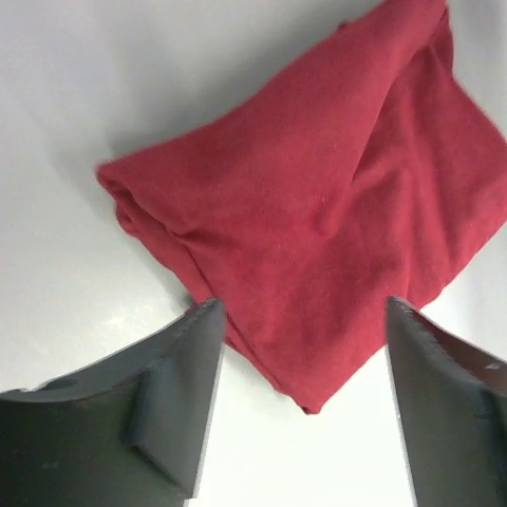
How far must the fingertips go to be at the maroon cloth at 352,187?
4.3 in
